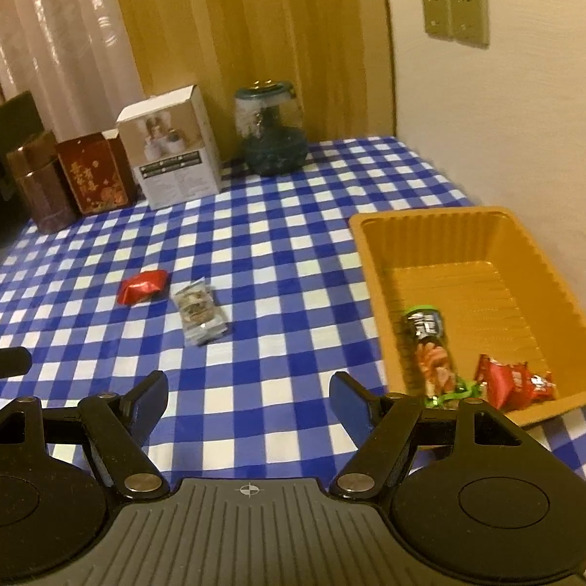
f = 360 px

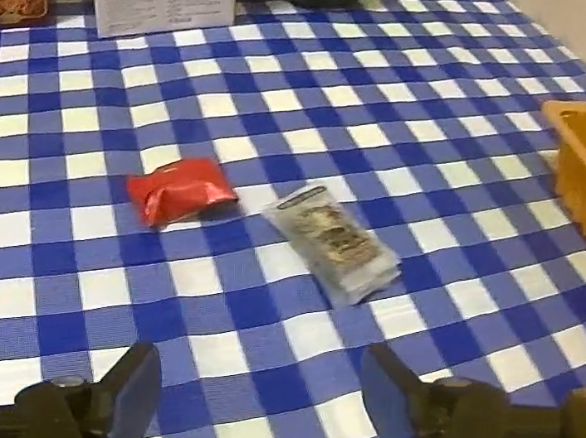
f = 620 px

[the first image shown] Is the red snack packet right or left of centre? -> left
